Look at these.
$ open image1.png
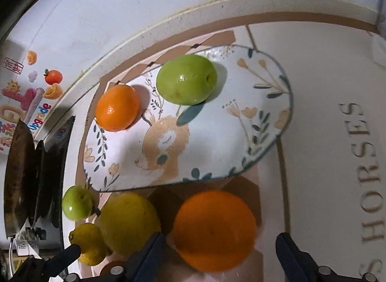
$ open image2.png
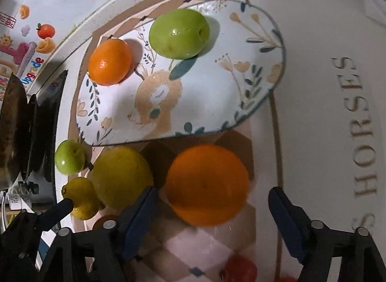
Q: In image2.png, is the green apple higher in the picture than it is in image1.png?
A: Yes
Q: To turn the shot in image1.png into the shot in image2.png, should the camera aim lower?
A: Yes
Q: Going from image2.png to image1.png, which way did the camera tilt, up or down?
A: Up
